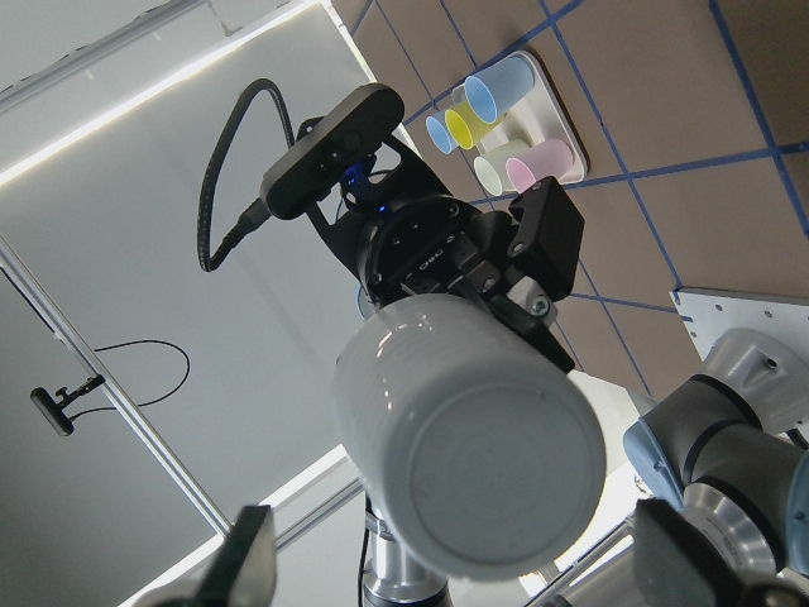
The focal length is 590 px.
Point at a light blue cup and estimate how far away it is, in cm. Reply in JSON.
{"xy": [493, 89], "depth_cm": 85.4}
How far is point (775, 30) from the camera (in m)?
0.53
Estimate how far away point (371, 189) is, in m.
0.31
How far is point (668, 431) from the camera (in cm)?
73.7
